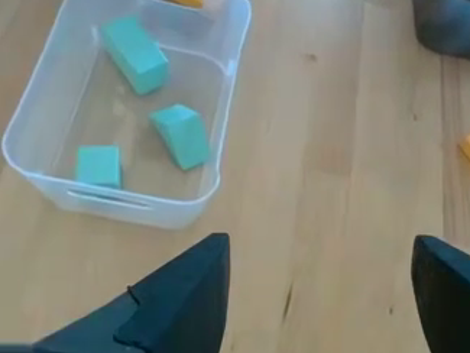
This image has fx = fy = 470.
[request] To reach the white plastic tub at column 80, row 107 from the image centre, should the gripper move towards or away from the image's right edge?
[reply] away from
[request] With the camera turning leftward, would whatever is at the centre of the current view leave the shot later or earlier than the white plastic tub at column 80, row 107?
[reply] earlier
